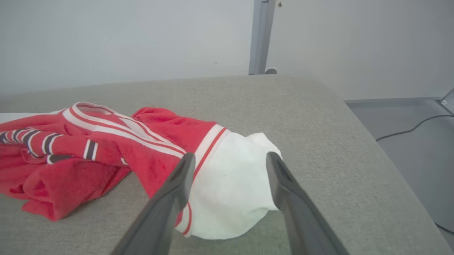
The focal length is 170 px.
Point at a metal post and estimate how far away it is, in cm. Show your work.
Location: (260, 35)
Endpoints: (251, 36), (270, 38)
Span in the image = sqrt((270 - 251)^2 + (38 - 36)^2) = 19 px
Physical span: about 5.6 cm
Depth = focal length * physical span / span in the image = 170 * 5.6 / 19 = 50.1 cm
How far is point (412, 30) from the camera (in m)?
0.539
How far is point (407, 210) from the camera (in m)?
0.188
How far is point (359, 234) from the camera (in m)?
0.173
